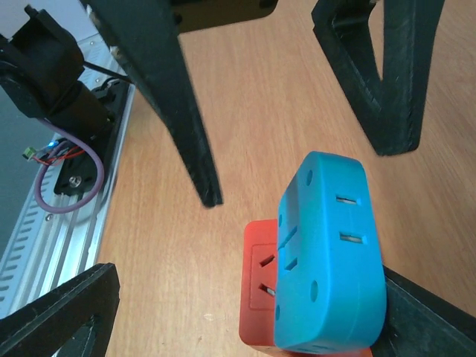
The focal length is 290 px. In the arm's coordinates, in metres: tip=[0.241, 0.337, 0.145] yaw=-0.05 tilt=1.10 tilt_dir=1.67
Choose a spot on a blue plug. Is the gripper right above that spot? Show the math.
Blue plug: at (331, 293)
Going straight down, the gripper lands at: (265, 308)
Error right in the picture: about 0.029 m
Error up in the picture: about -0.010 m, after correcting for the viewing angle (in raw pixels, the point is above the landing spot)
Picture right, in the arm's axes = (cos(yaw), sin(yaw)) = (cos(-0.05), sin(-0.05)) = (0.999, -0.050)
Picture up, in the arm's axes = (-sin(yaw), cos(yaw)) = (0.050, 0.999)
Move = error right * picture right + error up * picture up = 0.029 * (0.999, -0.050) + (-0.010) * (0.050, 0.999) = (0.028, -0.011) m
Target = tip + move = (0.241, 0.337) + (0.028, -0.011) = (0.269, 0.326) m
Distance to move = sqrt(0.028^2 + (-0.011)^2) = 0.030 m
Lined up (within 0.02 m)? 0.030 >= 0.02, so no
